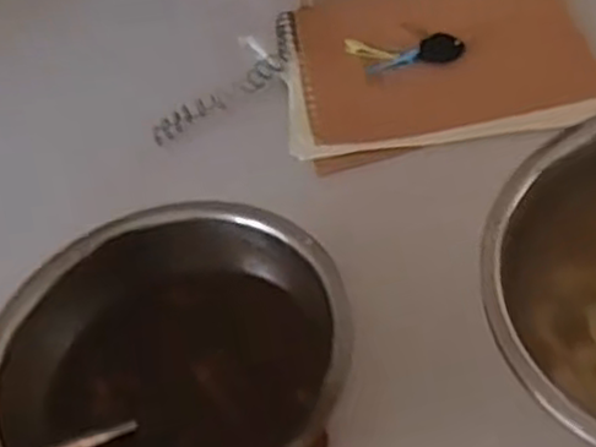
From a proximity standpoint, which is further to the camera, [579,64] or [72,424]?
[579,64]

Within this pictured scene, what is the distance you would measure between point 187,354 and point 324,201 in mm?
196

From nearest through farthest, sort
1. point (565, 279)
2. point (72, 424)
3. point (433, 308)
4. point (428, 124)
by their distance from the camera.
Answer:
point (565, 279), point (72, 424), point (433, 308), point (428, 124)

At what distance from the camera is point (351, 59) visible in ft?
2.829

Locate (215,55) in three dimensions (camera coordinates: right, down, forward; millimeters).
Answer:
(-91, -190, 985)

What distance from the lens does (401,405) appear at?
69.6 cm

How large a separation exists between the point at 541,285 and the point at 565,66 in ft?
1.103

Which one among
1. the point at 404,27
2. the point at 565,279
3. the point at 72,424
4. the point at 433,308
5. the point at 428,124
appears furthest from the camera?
the point at 404,27

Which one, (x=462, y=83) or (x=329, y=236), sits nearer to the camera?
(x=329, y=236)

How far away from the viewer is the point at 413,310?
0.710m

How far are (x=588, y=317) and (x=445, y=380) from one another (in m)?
0.214

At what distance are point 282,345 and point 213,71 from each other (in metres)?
0.450

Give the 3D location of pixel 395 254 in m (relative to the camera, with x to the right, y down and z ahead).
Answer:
(0.083, 0.026, 0.725)

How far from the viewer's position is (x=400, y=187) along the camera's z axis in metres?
0.754

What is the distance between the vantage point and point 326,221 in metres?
0.745

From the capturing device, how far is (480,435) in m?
0.688

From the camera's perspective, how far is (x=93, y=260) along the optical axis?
637 millimetres

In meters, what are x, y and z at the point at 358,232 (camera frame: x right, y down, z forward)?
(0.052, 0.007, 0.736)

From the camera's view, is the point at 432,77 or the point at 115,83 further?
the point at 115,83

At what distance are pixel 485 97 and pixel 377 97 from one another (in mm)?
104

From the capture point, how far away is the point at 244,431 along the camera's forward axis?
605 mm

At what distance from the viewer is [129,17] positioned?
1.011 metres

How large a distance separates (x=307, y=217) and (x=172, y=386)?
195mm
